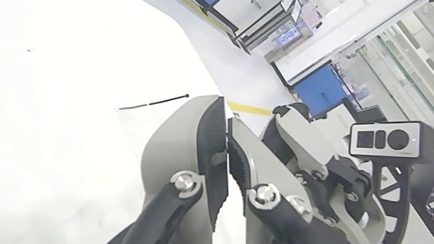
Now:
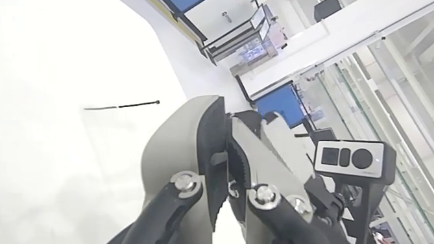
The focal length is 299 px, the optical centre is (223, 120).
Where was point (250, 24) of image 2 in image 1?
[280, 7]
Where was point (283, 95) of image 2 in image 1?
[323, 76]
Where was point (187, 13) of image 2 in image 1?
[216, 6]
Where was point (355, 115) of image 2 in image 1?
[405, 89]
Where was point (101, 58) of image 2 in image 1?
[131, 60]
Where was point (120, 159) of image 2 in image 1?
hidden
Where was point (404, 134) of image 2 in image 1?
out of view
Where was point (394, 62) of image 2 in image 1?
out of view
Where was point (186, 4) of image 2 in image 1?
out of view
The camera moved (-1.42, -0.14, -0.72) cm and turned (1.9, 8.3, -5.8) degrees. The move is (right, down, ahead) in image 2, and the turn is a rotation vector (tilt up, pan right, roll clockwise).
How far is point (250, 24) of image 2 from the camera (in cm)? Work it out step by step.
Match in image 1: (280, 7)
Lens distortion: small
Corrected for the turn = (280, 7) rotated by (-1.9, -8.3, 5.8) degrees = (246, 24)
Parallax in x = 246 − 250 = -4 px, too small to triangulate
Estimated depth ≈ 407.4 cm
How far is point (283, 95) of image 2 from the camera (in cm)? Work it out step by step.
Match in image 1: (323, 76)
Lens distortion: small
Corrected for the turn = (323, 76) rotated by (-1.9, -8.3, 5.8) degrees = (280, 95)
Parallax in x = 280 − 283 = -3 px, too small to triangulate
Estimated depth ≈ 413.6 cm
